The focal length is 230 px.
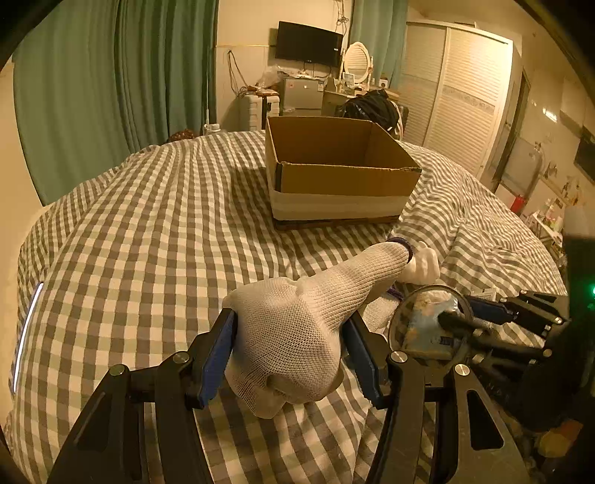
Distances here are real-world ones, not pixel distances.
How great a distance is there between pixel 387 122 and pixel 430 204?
1.249 meters

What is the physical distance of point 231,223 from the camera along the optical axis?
0.276 metres

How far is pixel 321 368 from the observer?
8.6 centimetres

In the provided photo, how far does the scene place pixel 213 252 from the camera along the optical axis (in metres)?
0.219

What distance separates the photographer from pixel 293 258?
281 mm

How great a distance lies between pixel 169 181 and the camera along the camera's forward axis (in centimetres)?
27.0

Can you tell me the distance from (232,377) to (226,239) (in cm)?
17.0

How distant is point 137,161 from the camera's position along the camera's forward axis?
0.280 meters

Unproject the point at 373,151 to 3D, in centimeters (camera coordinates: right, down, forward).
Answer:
(16.6, -20.2, 39.5)

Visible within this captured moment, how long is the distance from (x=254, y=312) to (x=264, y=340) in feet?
0.044

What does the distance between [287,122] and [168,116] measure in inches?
80.69

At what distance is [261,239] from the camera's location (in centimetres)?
28.0

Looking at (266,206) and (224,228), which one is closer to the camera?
(224,228)

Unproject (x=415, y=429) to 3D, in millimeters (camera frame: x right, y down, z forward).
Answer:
(33, 45, 39)

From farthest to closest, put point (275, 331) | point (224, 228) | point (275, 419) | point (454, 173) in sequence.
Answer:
point (454, 173)
point (224, 228)
point (275, 419)
point (275, 331)

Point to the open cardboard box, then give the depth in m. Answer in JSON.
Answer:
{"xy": [335, 168], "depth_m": 0.250}

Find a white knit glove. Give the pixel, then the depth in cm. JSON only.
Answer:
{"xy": [298, 335], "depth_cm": 8.8}

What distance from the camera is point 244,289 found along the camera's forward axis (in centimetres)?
11.1

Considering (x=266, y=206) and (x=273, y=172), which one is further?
(x=266, y=206)
